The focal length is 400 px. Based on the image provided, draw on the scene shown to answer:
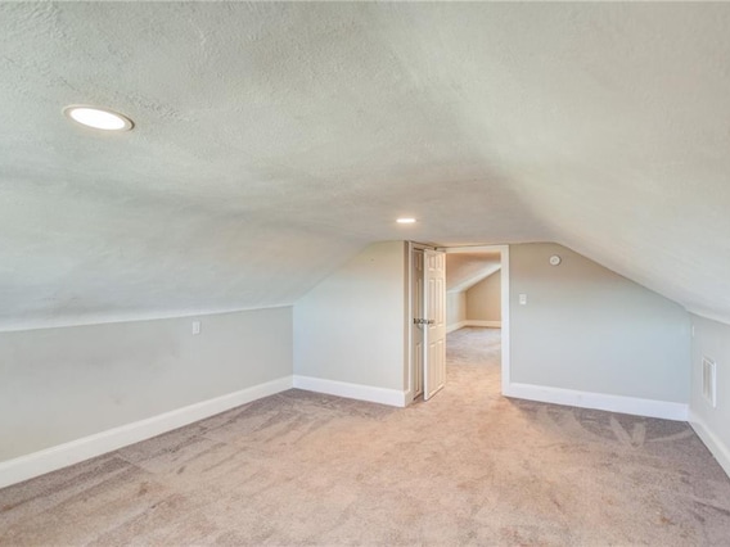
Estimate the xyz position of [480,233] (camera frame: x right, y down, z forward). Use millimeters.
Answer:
(1043, -368, 3673)

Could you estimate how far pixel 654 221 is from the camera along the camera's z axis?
1.58m

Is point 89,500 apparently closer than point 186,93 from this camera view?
No

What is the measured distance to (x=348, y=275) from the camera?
4.60m

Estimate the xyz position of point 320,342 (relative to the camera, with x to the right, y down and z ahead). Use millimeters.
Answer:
(-533, 822, 4777)

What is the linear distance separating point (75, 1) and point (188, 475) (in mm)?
2874

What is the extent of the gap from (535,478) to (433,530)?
975 millimetres

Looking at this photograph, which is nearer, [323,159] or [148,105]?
[148,105]

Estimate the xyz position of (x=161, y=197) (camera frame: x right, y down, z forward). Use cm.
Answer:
(-106, -40, 206)

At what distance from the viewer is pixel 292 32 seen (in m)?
0.76

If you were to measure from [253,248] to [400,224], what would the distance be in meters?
1.22

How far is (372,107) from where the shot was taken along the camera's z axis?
108 centimetres

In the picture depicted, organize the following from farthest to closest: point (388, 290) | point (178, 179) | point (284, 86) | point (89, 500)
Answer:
1. point (388, 290)
2. point (89, 500)
3. point (178, 179)
4. point (284, 86)

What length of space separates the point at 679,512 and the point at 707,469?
2.55ft

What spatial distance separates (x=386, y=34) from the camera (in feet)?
2.48

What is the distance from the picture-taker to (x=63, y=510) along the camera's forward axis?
2317 millimetres

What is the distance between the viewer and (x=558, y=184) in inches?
64.0

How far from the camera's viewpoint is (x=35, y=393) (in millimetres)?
2747

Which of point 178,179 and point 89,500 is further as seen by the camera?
point 89,500

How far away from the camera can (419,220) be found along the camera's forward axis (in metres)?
2.96

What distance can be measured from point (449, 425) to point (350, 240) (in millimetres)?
1987

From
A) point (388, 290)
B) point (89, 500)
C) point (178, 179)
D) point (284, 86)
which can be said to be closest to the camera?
point (284, 86)

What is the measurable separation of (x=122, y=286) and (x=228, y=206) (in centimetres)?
121
